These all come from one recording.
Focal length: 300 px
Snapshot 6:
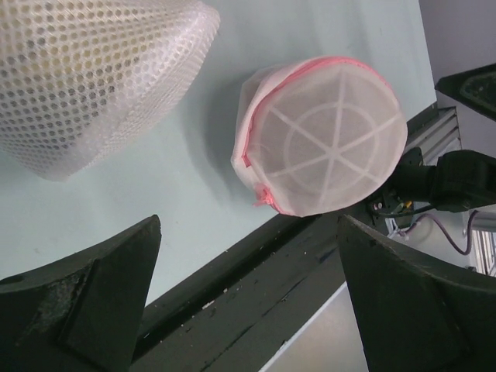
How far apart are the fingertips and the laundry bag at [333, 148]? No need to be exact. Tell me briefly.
Around 160 millimeters to the laundry bag at [333, 148].
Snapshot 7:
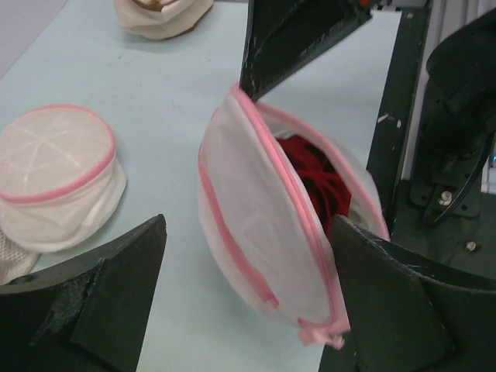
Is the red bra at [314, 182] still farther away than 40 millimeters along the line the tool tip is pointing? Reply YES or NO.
YES.
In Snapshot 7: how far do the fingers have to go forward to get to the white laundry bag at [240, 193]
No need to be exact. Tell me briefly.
Roughly 23 millimeters ahead of the tips.
